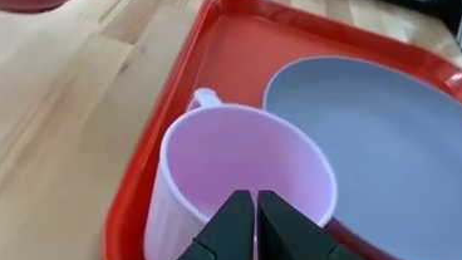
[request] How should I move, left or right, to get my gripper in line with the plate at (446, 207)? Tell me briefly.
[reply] Right, no doubt.
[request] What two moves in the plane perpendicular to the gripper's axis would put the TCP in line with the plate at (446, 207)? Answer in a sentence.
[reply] Aligning the claw with the plate at (446, 207) in the end effector's frame takes 178 millimeters to the right and 113 millimeters down.
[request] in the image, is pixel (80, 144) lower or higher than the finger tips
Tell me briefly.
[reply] Pixel (80, 144) is higher in the image.
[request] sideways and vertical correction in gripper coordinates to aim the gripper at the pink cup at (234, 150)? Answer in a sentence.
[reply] The gripper should go 3 millimeters to the left and 30 millimeters down.
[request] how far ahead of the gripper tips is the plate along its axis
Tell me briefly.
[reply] Still 204 millimeters.
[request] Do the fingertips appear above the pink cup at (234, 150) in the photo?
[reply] No.
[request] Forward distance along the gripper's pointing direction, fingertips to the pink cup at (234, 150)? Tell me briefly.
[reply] Close to 124 millimeters.
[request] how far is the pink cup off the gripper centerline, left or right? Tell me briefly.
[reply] Around 3 millimeters to the left.
